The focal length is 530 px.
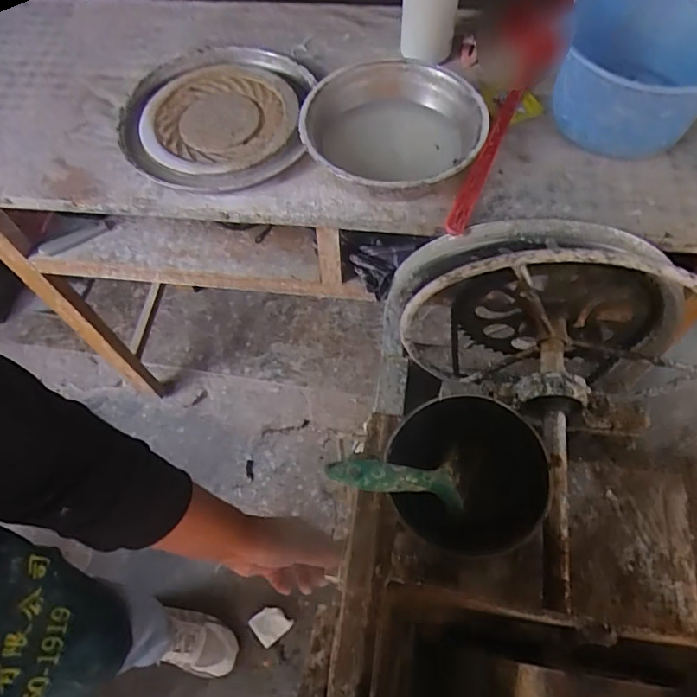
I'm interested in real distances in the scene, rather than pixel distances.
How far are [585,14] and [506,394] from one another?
0.411m

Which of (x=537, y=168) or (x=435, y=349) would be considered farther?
(x=435, y=349)

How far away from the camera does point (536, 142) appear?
61.4 cm

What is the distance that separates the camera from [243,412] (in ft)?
4.148

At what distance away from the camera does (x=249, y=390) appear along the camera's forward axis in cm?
127.0

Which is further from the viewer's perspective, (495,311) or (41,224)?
(41,224)

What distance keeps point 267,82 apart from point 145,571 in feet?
3.189

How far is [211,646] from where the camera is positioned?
3.329ft

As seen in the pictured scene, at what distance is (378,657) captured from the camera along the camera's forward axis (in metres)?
0.469

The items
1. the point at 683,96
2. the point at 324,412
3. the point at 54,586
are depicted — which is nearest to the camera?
the point at 683,96

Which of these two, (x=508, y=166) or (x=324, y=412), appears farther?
(x=324, y=412)

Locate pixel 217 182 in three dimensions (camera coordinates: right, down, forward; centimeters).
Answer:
(-14.3, -18.0, 57.8)

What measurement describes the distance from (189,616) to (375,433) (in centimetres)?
73.1

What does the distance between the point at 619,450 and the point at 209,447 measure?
3.016ft

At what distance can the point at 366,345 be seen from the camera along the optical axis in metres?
1.312

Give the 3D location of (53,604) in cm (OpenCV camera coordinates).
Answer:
(-32.6, 28.2, 58.6)

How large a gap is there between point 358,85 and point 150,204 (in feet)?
0.881

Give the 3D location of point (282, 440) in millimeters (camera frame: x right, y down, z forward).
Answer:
(-156, 217, 1249)

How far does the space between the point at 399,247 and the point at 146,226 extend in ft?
1.237

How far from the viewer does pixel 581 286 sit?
494mm

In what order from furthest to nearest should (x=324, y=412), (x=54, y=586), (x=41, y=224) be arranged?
(x=324, y=412) → (x=41, y=224) → (x=54, y=586)

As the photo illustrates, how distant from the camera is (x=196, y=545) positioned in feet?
1.668

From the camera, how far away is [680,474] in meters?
0.526
